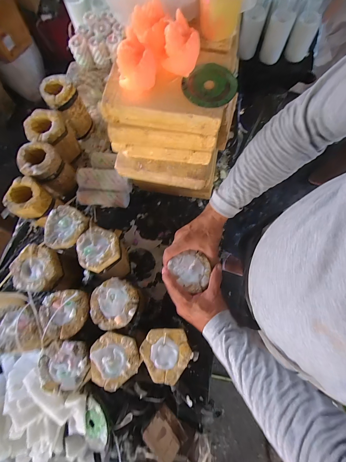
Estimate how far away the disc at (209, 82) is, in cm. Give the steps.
Edge pixels: (181, 85), (238, 85)
True span ≈ 9.8 cm
Span in pixels = 238 - 181 = 57 px
Focal length ≈ 220 px
Depth = focal length · true span / span in pixels = 220 · 9.8 / 57 = 37.8 cm
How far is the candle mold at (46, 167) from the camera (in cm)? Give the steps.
Edge pixels: (18, 151), (77, 188)
True span ≈ 18.4 cm
Span in pixels = √((77 - 18)² + (188 - 151)²) = 70 px
Depth = focal length · true span / span in pixels = 220 · 18.4 / 70 = 57.8 cm
